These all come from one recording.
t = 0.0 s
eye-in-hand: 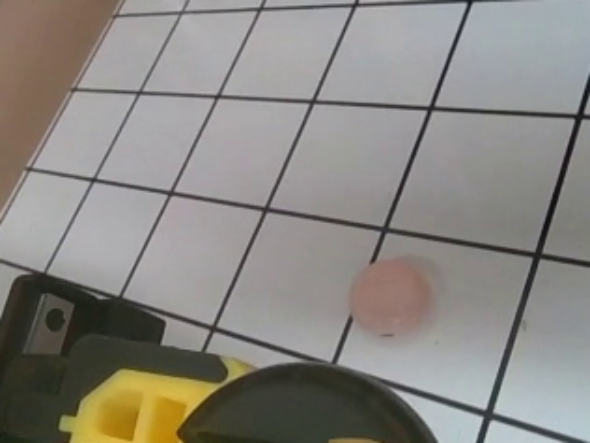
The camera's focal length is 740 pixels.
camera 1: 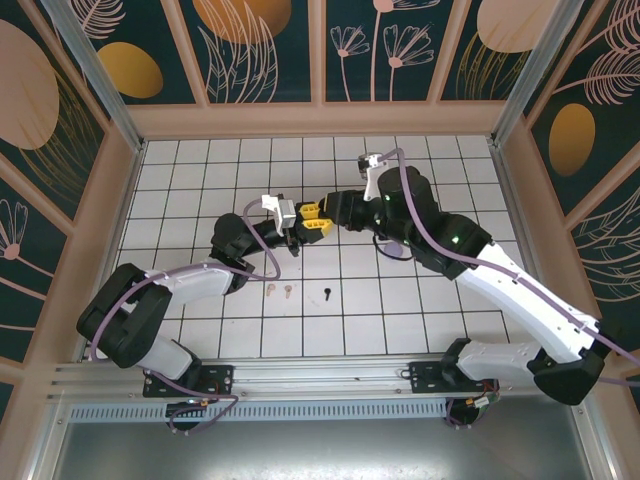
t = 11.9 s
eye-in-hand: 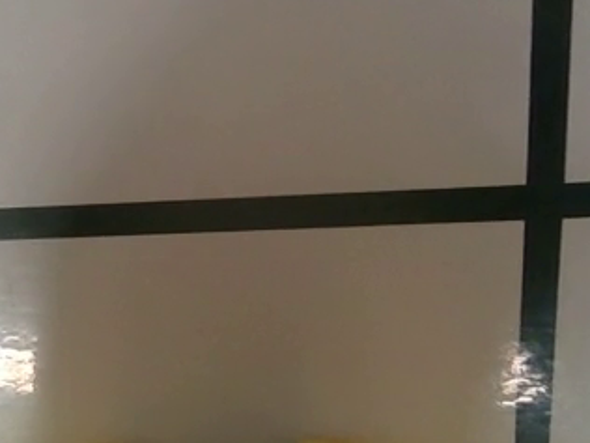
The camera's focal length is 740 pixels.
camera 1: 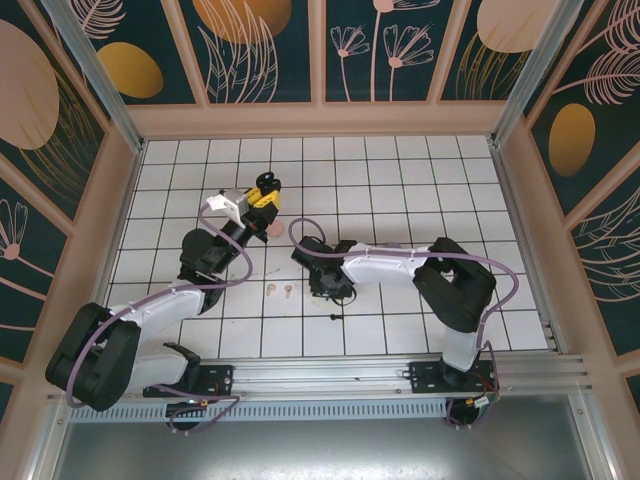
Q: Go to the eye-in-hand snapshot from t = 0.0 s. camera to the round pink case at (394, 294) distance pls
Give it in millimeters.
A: 472
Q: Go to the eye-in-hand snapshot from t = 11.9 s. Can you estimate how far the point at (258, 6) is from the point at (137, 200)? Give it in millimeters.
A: 25
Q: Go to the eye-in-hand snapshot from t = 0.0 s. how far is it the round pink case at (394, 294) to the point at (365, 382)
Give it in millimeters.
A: 354
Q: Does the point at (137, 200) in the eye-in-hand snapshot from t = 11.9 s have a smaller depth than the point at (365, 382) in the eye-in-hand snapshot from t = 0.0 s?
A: yes
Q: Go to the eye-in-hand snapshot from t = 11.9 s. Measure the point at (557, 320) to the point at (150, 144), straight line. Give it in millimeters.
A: 50
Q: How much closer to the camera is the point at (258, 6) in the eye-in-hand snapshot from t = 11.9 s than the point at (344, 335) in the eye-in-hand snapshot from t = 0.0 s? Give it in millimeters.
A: 413
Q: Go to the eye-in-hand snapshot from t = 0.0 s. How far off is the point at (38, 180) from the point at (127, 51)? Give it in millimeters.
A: 165
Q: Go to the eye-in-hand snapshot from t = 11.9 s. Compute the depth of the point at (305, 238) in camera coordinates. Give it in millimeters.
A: 85
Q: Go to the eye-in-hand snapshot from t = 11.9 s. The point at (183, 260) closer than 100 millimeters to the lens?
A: yes
